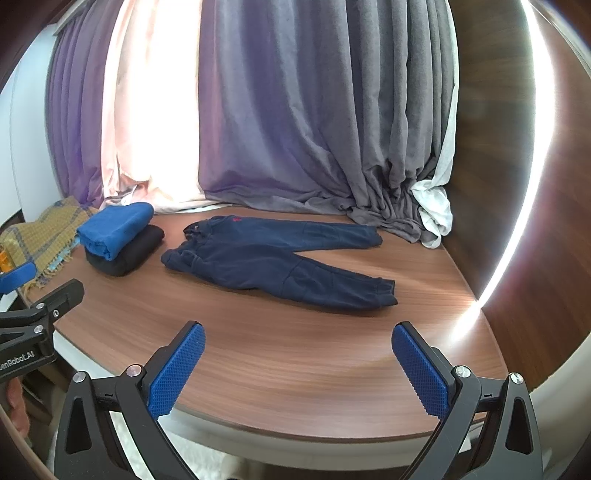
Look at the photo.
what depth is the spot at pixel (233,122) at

537 mm

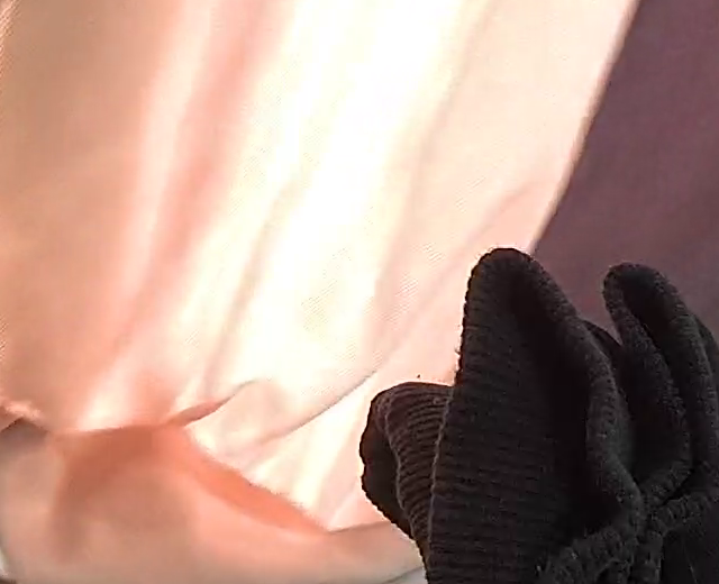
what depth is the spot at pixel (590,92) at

265 mm

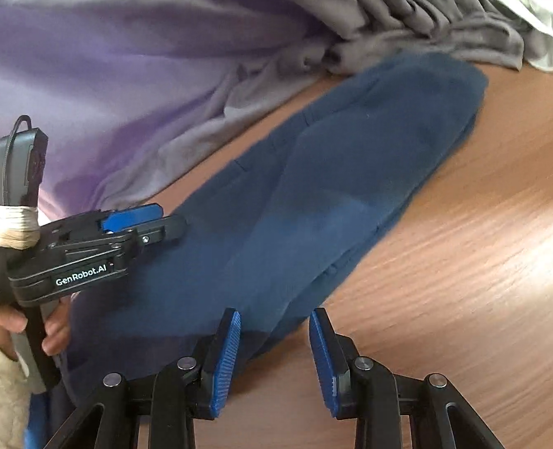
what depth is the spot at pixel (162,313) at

167 mm

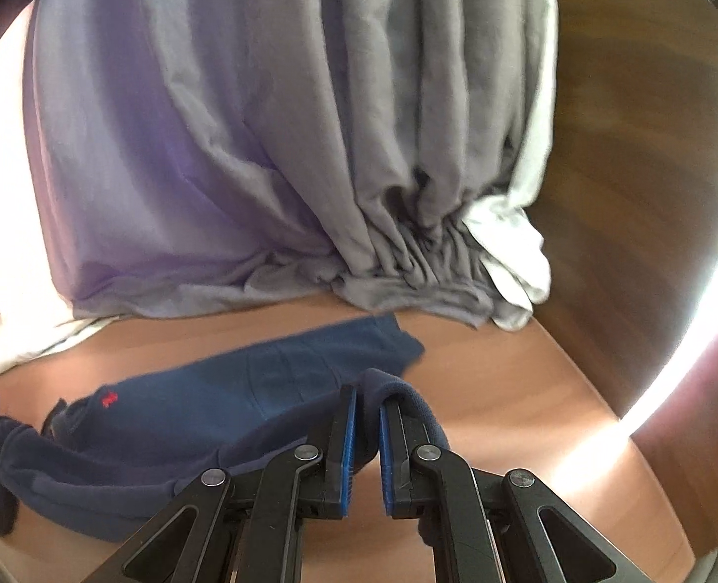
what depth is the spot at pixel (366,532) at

207 mm

